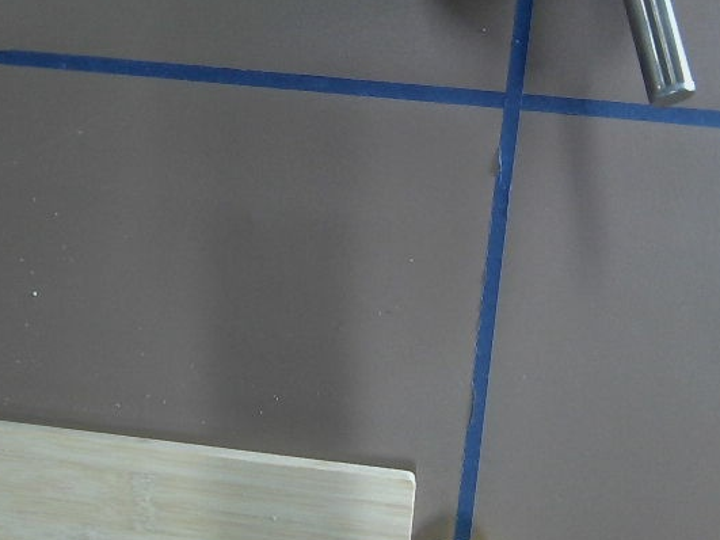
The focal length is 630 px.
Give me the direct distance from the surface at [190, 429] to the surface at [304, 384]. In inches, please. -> 3.2
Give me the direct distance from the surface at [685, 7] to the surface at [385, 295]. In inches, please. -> 9.9
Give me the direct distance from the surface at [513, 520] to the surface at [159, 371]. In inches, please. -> 9.7
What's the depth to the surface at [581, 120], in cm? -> 38.1
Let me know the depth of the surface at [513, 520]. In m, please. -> 0.395
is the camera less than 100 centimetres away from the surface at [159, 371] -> yes
